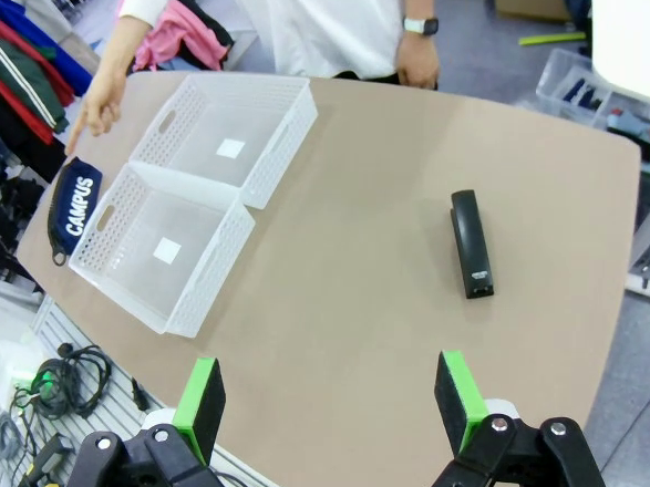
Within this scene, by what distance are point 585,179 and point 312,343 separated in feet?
1.36

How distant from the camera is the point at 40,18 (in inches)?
86.27

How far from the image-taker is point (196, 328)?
536mm

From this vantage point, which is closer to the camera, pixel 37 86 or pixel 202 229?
pixel 202 229

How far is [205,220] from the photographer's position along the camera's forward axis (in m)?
0.62

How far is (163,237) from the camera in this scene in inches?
25.27

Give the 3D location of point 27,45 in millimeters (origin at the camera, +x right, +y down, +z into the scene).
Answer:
(-1396, -937, 1343)

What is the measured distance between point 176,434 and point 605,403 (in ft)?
4.67

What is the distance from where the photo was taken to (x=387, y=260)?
0.49 m

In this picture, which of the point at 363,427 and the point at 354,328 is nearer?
the point at 363,427

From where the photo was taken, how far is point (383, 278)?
48.6 cm

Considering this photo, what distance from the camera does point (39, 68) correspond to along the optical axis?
1.43 metres

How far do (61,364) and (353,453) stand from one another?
732 mm

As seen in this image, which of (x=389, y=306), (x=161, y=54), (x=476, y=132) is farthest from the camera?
(x=161, y=54)

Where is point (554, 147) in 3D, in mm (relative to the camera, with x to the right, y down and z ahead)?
(315, -133, 480)

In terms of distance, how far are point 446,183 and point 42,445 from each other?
100.9 centimetres

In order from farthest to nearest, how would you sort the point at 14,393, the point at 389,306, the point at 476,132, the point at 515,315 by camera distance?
the point at 14,393 > the point at 476,132 > the point at 389,306 > the point at 515,315

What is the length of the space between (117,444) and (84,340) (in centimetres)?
89.4

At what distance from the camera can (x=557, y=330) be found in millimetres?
389

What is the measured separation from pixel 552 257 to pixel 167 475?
46.5 cm

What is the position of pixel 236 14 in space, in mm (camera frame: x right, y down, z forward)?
(-702, -1822, 2791)

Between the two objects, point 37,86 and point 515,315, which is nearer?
point 515,315

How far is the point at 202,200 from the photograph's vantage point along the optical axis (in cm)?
61.9
